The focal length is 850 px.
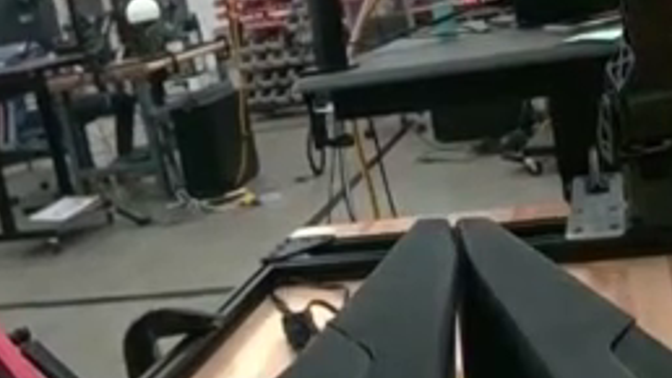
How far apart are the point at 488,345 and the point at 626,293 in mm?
625

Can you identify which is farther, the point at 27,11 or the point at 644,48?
the point at 27,11

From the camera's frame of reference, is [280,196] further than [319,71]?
Yes

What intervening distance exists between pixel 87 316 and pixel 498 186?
1765 mm

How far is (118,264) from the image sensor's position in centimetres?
384.4

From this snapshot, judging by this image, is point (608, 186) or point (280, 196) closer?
point (608, 186)

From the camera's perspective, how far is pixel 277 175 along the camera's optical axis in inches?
188.18

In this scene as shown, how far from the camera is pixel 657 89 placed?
0.666m

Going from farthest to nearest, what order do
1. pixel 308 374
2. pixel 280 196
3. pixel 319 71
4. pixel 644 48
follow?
pixel 280 196 > pixel 319 71 > pixel 644 48 > pixel 308 374

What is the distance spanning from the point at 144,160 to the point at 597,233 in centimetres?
413.4

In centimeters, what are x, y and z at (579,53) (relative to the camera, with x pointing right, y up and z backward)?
(31.2, 17.3, -105.6)

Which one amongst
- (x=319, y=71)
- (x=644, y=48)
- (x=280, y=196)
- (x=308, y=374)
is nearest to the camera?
(x=308, y=374)

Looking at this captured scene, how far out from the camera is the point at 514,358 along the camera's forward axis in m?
0.077

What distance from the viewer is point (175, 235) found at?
4.113 m

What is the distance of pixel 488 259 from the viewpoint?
9.2 centimetres

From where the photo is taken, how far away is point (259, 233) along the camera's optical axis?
3.919 metres

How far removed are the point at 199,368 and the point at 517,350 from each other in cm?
63.3

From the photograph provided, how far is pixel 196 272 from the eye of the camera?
352.7 cm

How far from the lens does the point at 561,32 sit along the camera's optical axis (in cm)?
117.6

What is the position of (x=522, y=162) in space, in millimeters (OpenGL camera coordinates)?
(883, 126, -3965)

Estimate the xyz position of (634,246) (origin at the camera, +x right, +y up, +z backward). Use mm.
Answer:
(258, -49, -725)

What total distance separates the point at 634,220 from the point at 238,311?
36.1cm
